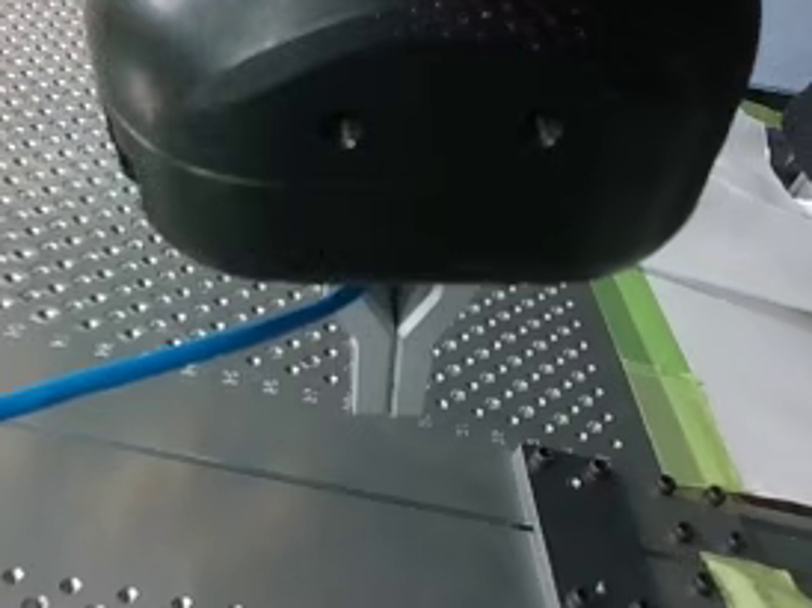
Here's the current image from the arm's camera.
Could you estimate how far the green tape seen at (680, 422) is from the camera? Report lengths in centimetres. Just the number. 51
